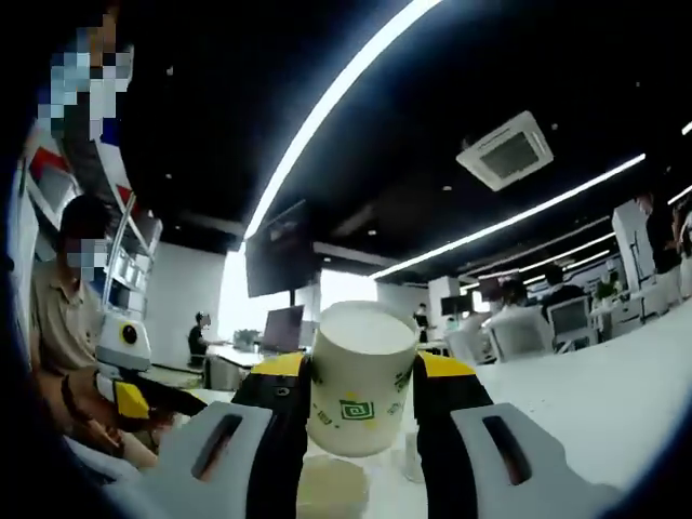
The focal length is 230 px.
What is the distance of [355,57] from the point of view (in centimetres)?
121.0

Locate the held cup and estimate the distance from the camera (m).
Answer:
(359, 376), 0.091 m

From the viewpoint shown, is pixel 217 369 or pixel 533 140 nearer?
pixel 533 140

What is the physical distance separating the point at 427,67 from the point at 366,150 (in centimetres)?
129.0

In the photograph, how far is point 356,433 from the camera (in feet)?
0.31

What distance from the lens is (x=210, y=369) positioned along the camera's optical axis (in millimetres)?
2174

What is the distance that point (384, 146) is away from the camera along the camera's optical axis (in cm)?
253.0

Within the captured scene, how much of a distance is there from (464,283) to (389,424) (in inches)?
274.27

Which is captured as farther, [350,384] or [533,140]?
[533,140]

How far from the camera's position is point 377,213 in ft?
12.51

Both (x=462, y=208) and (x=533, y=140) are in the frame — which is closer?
(x=533, y=140)

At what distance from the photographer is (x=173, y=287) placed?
3.75 meters

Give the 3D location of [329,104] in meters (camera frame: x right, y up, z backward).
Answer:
(-0.241, 1.225, -1.614)

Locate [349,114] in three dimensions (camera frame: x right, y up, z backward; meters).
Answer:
(-0.089, 1.454, -2.111)

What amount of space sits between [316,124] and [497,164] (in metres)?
1.99

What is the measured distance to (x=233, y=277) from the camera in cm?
471.4

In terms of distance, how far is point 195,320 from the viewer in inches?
149.79

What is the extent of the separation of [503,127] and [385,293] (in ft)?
17.29

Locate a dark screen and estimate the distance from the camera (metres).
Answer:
(279, 256), 1.059 metres
